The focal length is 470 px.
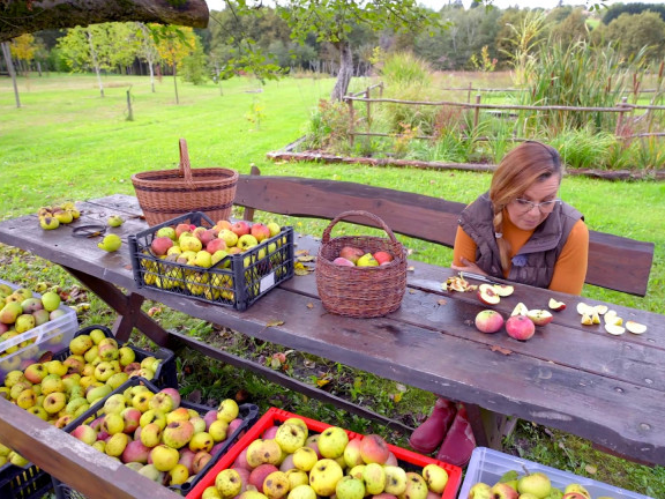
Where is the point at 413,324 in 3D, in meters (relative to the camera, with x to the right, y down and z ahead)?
(0.32, 0.29, 1.83)

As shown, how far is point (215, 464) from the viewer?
71.8 inches

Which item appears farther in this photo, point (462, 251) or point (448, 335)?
point (462, 251)

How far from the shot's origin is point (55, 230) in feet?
9.66

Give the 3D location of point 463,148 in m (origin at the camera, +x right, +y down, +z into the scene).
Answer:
(2.47, -1.89, 8.78)

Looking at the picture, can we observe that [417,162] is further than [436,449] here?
Yes

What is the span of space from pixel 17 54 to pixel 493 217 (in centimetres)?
2794

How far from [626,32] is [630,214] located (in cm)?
3213

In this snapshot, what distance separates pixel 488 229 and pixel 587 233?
0.48m

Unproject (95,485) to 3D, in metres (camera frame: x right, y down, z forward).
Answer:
(-0.56, 0.56, 1.17)

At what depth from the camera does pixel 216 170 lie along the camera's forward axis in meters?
2.98

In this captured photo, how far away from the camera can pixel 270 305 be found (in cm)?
200

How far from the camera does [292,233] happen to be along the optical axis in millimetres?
2135

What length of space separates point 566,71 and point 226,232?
27.3 ft

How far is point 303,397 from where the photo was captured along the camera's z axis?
3.12 m

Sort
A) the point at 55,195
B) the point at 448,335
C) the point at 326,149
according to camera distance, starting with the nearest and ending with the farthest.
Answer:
the point at 448,335
the point at 55,195
the point at 326,149

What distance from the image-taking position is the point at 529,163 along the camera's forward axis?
7.07ft

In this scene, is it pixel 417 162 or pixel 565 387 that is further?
pixel 417 162

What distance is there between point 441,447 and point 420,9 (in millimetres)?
3431

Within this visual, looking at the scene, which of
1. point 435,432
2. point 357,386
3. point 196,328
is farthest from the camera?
point 196,328

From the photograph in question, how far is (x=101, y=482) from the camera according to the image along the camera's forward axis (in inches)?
44.8

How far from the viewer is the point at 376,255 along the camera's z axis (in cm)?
194

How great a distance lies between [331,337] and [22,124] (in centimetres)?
1664
